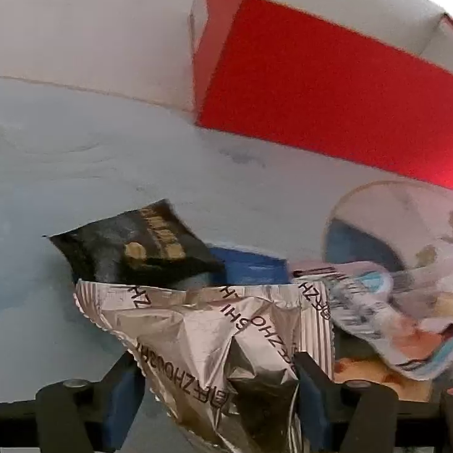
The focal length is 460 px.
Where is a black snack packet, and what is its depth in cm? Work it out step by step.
Pixel: (136, 247)
Opposite edges: (73, 272), (194, 234)
Size in pixels = √((194 − 73)² + (272 − 234)²) = 127 px
Actual size ≈ 6.2 cm
Depth = focal length × actual size ÷ size in pixels = 460 × 6.2 ÷ 127 = 22.5 cm
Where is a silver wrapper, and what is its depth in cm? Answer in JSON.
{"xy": [212, 350], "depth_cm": 13.7}
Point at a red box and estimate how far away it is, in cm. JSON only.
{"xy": [315, 54], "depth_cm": 27.8}
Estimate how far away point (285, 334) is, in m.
0.147
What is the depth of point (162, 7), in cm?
43.9
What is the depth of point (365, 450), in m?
0.071
